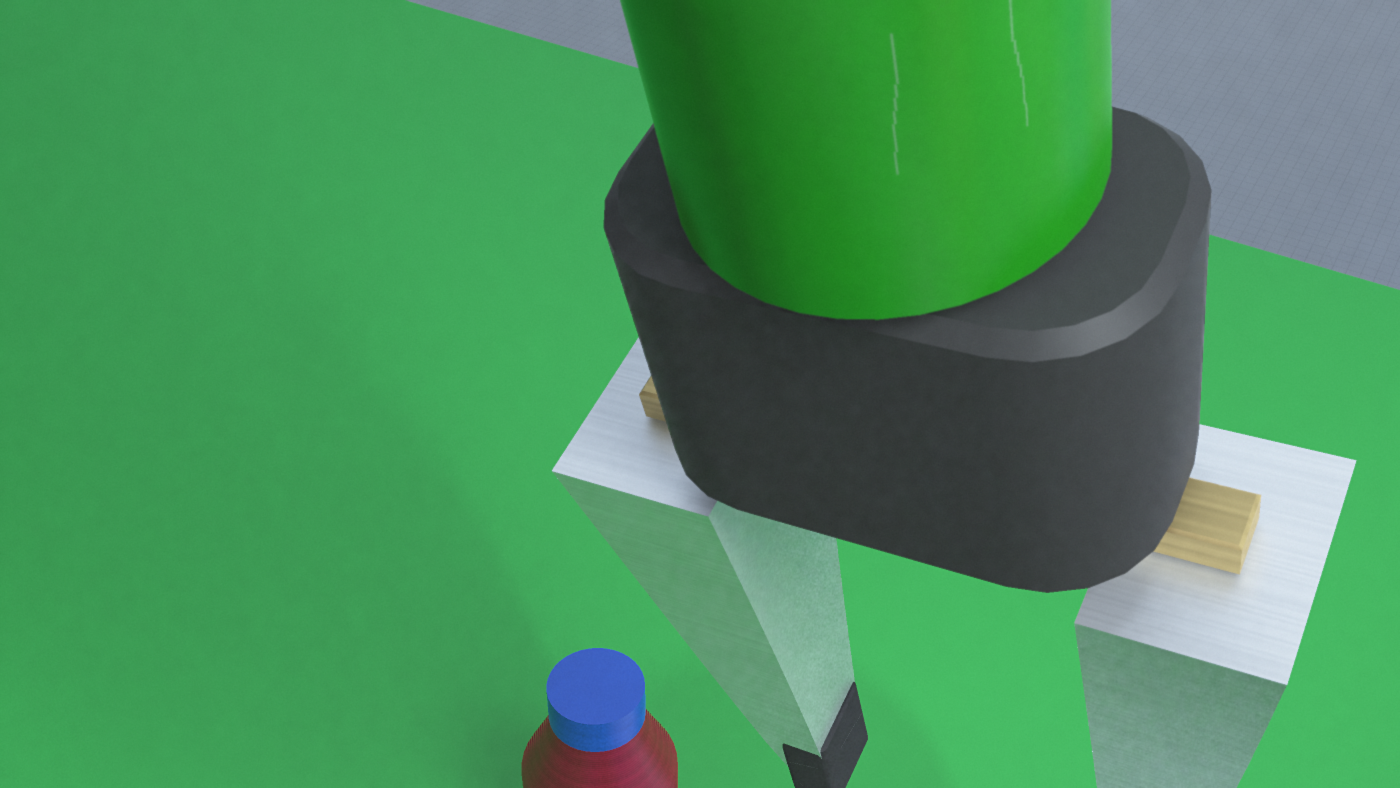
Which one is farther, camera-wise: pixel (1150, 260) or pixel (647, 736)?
pixel (647, 736)
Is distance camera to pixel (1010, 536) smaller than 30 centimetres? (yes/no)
yes
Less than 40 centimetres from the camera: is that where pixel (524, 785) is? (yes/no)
no
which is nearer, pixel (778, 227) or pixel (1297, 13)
pixel (778, 227)
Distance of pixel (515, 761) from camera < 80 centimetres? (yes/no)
yes
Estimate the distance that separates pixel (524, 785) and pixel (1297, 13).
274.2 centimetres
